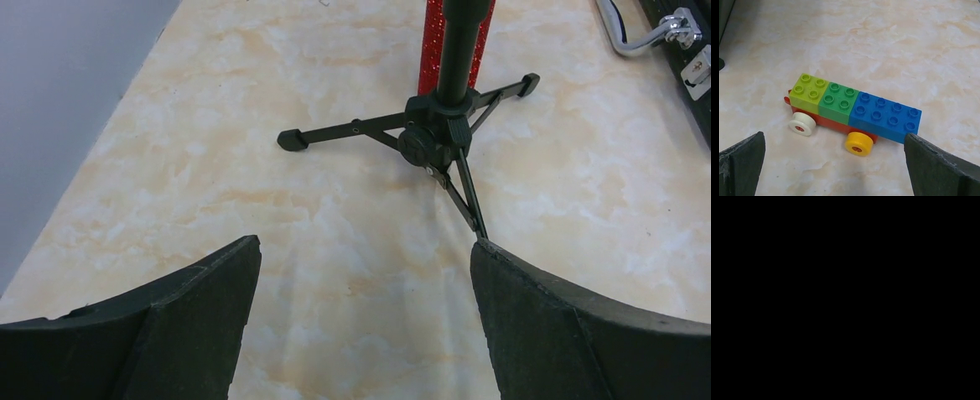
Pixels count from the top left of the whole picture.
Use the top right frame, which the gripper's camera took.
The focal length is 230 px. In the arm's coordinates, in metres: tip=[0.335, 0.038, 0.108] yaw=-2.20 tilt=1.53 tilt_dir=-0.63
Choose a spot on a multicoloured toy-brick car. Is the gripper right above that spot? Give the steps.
Multicoloured toy-brick car: at (855, 110)
Spot straight below the gripper: (833, 188)
Error right in the image ≈ 0.020 m
Error up in the image ≈ 0.056 m
Image right, in the arm's axes = (cos(yaw), sin(yaw)) = (cos(-2.20), sin(-2.20)) = (-0.589, -0.808)
Image up, in the arm's axes = (-sin(yaw), cos(yaw)) = (0.808, -0.589)
Move = error right * image right + error up * image up = 0.020 * (-0.589, -0.808) + 0.056 * (0.808, -0.589) = (0.033, -0.049) m
Target = tip + move = (0.335, 0.038) + (0.033, -0.049) = (0.368, -0.011) m
Length of the move = sqrt(0.033^2 + (-0.049)^2) = 0.059 m
Lined up (within 0.02 m)? 0.059 >= 0.02, so no
